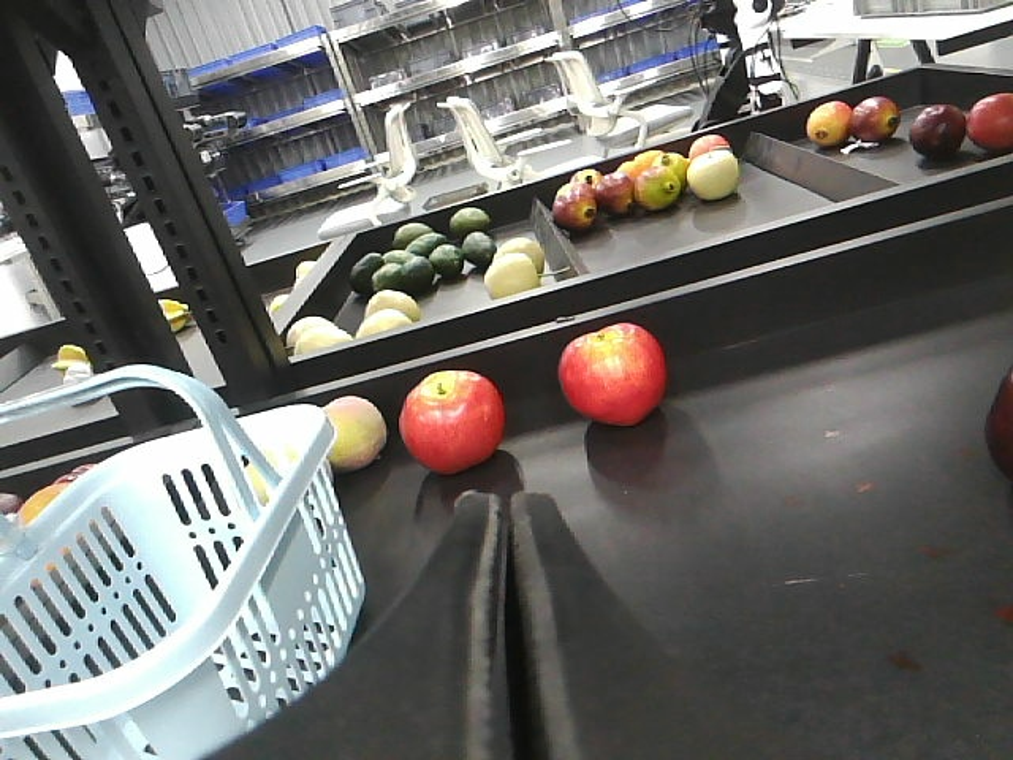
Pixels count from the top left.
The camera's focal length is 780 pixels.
Width-wise, the red apple at (613, 371) comes in at 9.6 cm.
